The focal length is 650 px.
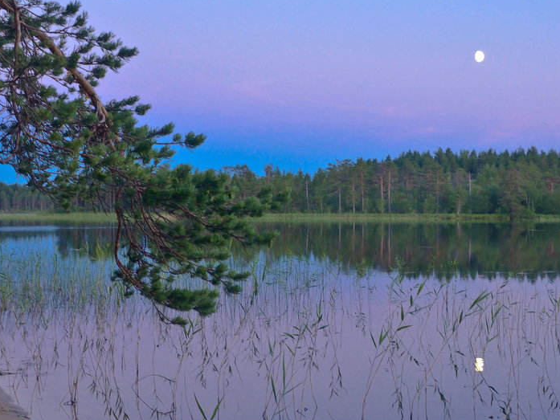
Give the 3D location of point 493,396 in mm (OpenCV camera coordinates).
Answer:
(2510, 2189, 7604)

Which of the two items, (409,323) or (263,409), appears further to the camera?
(409,323)

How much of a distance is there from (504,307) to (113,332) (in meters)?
6.70

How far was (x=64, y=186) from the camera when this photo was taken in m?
6.21

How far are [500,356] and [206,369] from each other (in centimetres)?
427

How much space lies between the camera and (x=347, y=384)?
8072mm

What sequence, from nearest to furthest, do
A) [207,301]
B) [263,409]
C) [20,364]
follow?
[207,301] → [263,409] → [20,364]

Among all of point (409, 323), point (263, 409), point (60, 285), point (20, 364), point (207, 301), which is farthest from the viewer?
point (60, 285)

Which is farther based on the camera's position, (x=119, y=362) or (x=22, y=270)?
(x=22, y=270)

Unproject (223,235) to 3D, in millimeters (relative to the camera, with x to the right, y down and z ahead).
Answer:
(-506, 232, 5881)

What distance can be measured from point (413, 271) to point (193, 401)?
13258mm

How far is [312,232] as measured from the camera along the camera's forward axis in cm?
4447

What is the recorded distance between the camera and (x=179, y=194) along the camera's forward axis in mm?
5379

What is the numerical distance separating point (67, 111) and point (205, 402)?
3718 millimetres

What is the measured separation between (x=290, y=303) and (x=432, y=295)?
10.9 feet

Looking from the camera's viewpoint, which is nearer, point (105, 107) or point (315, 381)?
point (105, 107)

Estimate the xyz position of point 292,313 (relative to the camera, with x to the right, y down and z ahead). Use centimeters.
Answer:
(25, 199, 1253)

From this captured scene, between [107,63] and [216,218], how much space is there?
1.93m

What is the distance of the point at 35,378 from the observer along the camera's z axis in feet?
26.8

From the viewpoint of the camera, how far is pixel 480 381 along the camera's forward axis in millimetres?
8182

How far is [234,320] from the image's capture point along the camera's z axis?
11.7 meters

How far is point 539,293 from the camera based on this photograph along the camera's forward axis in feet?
48.1

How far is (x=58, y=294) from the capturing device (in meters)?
14.1
